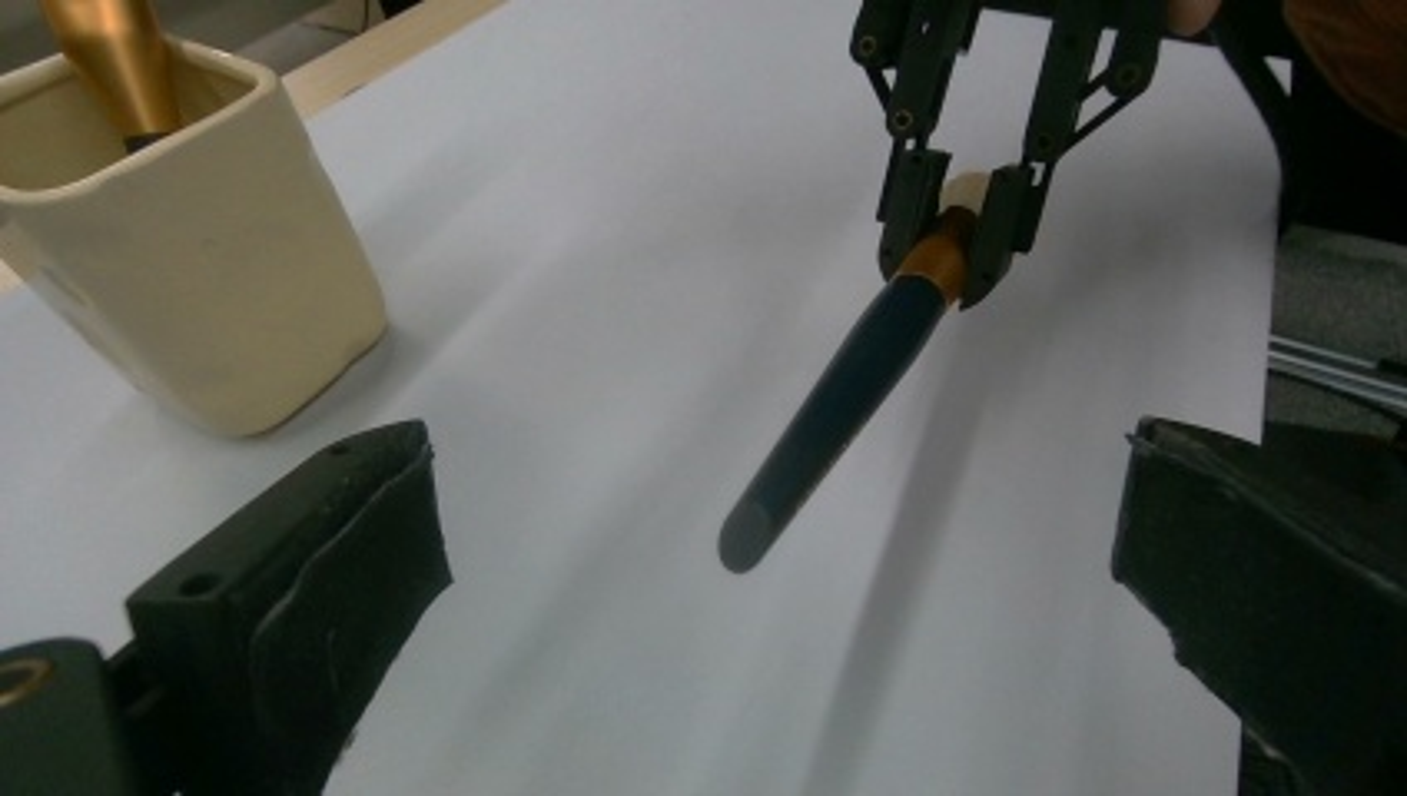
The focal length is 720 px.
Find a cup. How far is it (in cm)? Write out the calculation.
Location: (184, 243)
Edges: (44, 298), (317, 162)
Span in pixels = sqrt((317 - 44)^2 + (298 - 162)^2) = 305 px
Real span: about 9.4 cm
Distance = focal length * real span / span in pixels = 720 * 9.4 / 305 = 22.2 cm
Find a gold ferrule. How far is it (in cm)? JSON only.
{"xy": [111, 54], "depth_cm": 22.2}
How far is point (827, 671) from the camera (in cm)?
20.9
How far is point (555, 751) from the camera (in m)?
0.197
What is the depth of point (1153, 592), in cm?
8.6
